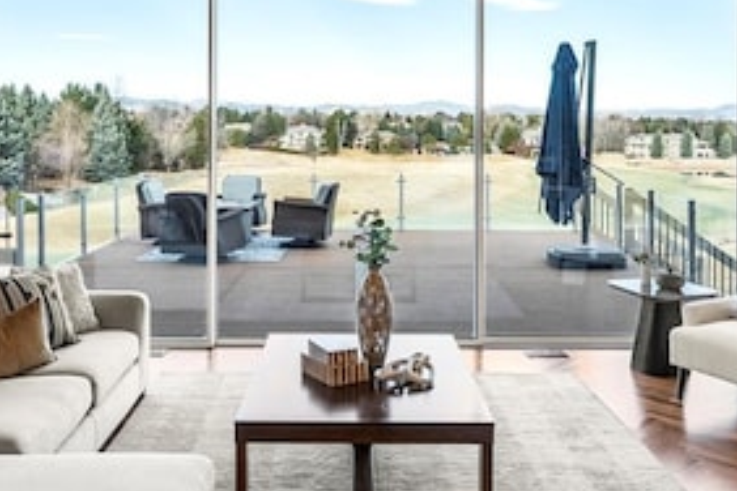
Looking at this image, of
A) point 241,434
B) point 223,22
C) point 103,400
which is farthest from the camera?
point 223,22

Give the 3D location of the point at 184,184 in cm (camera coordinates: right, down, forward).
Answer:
(-122, -42, 572)

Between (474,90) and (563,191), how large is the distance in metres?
0.88

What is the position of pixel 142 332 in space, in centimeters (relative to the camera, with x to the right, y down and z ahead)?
(-115, 43, 447)

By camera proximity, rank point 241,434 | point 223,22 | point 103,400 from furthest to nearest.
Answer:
point 223,22, point 103,400, point 241,434

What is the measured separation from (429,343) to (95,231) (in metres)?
2.66

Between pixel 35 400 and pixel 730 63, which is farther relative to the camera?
pixel 730 63

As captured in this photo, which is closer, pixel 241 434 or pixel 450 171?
pixel 241 434

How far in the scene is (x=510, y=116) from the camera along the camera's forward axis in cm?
565

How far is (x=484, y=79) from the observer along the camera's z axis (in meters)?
5.59

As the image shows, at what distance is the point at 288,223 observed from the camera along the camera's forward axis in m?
5.79

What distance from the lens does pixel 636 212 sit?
19.0ft

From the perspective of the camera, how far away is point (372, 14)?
5546 mm

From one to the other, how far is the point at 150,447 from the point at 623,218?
3415mm

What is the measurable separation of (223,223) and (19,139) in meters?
1.46

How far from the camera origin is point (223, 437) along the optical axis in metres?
4.04

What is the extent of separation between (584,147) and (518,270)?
36.2 inches

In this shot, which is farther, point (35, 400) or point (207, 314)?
point (207, 314)

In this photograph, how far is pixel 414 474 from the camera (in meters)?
3.58

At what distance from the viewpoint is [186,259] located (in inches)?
228

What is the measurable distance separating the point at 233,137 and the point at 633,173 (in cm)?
264

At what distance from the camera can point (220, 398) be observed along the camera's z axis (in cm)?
461

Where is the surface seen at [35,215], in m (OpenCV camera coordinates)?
(-2.21, -0.21, 5.74)
